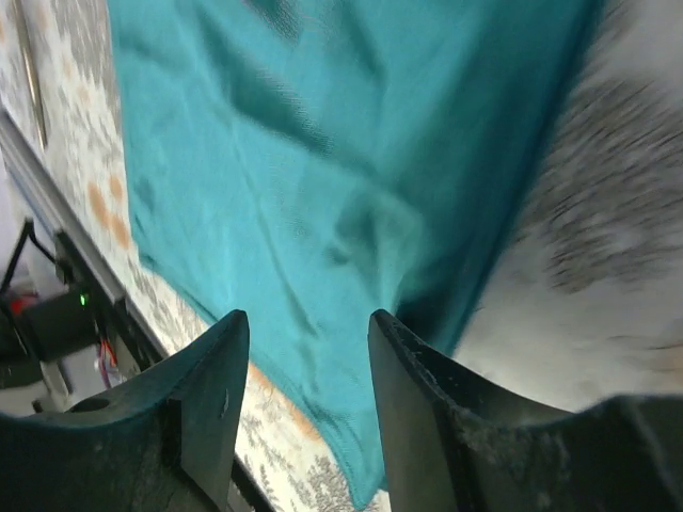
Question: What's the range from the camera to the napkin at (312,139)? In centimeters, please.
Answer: About 16.4cm from the camera.

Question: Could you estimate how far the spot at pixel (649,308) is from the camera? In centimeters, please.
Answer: The depth is 11.0cm.

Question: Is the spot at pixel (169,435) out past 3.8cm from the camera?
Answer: yes

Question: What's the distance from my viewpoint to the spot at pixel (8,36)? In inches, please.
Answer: Looks like 15.6in.

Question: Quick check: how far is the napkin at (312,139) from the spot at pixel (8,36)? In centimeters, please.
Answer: roughly 40.4cm

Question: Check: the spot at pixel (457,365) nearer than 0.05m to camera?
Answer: no

